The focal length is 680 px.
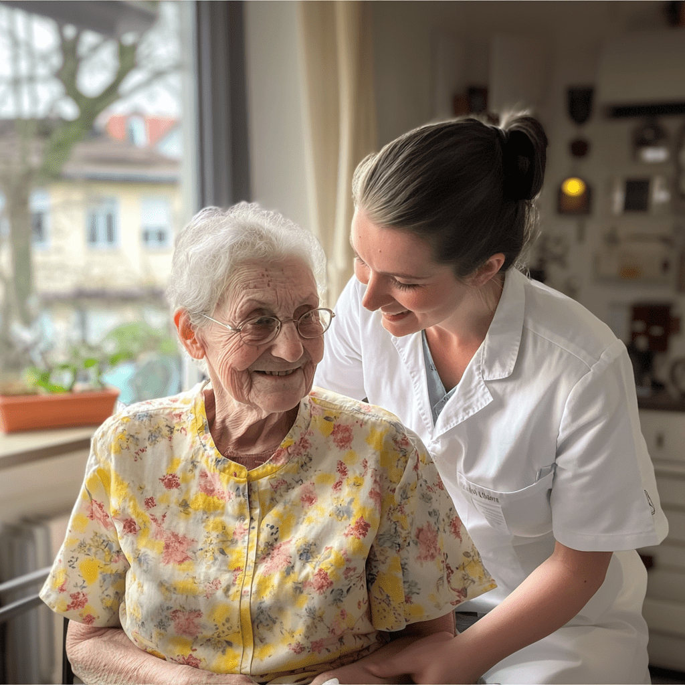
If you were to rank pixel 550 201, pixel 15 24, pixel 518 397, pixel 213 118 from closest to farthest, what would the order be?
pixel 518 397 < pixel 15 24 < pixel 213 118 < pixel 550 201

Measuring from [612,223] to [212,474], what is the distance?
2437mm

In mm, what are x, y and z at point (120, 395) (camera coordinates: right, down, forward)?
(-704, 169, 2172)

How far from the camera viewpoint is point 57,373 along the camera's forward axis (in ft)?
6.93

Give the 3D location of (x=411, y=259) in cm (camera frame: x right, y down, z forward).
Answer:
(11, -14, 115)

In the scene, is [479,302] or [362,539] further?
[479,302]

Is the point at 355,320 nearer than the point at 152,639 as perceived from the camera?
No

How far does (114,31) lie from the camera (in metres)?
2.22

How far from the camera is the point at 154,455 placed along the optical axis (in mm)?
1119

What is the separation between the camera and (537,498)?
4.14 ft

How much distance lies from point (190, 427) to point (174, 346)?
1.37m

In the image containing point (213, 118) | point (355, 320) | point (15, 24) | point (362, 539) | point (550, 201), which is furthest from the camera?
point (550, 201)

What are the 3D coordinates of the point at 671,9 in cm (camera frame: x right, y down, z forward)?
(136, -137, 282)

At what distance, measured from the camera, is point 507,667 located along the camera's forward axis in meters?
1.26

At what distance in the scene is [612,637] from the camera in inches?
51.5

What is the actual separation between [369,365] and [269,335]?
1.47 ft

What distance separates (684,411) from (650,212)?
92cm

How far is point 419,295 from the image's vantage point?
3.86 ft

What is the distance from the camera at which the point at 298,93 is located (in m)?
2.53

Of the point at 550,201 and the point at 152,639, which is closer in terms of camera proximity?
the point at 152,639

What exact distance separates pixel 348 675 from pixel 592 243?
2.45m

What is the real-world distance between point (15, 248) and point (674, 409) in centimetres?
232

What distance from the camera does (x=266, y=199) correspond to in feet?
8.52
